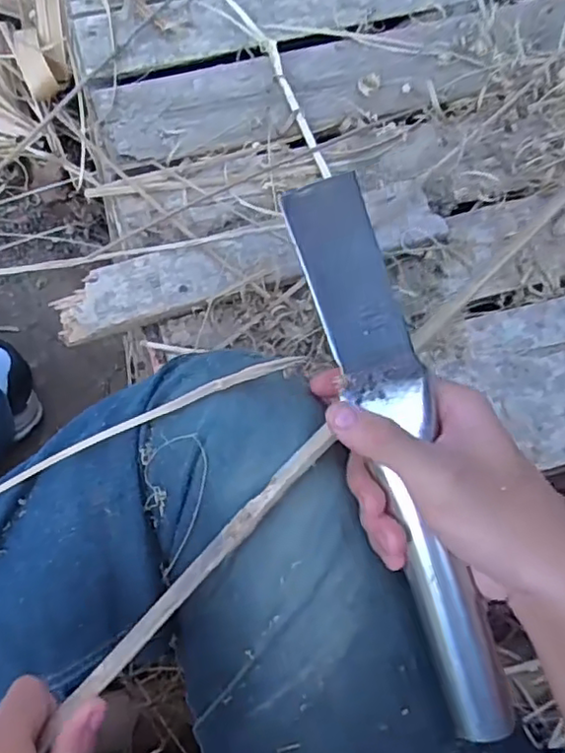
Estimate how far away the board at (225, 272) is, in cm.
47.8
